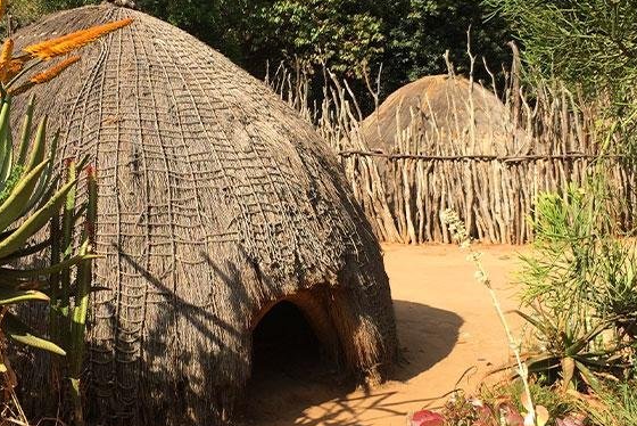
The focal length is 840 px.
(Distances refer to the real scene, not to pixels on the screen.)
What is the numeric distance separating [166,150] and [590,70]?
8.20ft

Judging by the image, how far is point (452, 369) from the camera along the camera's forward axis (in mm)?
6197

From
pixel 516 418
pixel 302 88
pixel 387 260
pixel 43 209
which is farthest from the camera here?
pixel 302 88

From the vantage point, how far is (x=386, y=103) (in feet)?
45.8

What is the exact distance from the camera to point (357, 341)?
5750 millimetres

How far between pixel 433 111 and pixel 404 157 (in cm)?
179

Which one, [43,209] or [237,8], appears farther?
[237,8]

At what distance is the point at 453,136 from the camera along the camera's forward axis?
11582 millimetres

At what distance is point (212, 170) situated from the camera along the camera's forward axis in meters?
5.18

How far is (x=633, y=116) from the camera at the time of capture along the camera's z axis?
165 inches

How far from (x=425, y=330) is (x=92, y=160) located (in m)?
3.33

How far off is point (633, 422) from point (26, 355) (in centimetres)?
329

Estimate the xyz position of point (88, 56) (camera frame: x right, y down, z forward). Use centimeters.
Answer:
(-155, -105, 563)

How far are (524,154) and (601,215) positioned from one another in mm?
5948

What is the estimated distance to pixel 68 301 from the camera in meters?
4.19

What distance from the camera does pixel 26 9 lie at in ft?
66.6

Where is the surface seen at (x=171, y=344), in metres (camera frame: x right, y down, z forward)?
(-0.83, 0.74, 4.71)

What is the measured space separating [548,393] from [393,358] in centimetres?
132

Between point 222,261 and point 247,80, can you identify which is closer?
point 222,261

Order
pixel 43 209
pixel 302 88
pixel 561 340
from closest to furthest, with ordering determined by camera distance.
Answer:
pixel 43 209, pixel 561 340, pixel 302 88

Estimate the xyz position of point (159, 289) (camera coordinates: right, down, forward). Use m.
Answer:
(-0.90, 0.44, 4.76)

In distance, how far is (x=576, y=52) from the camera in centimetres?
460

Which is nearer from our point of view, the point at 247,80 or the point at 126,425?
the point at 126,425
